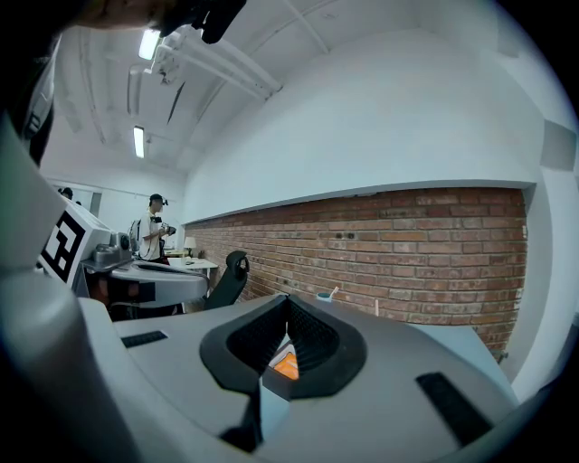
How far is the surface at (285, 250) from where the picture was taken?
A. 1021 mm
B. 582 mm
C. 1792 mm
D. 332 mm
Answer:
A
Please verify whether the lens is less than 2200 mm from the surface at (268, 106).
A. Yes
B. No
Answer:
A
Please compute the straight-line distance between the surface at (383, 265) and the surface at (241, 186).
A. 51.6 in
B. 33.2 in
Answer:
A
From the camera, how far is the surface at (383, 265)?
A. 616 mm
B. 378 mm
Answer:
A
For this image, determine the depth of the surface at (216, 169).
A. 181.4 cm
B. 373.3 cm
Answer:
A
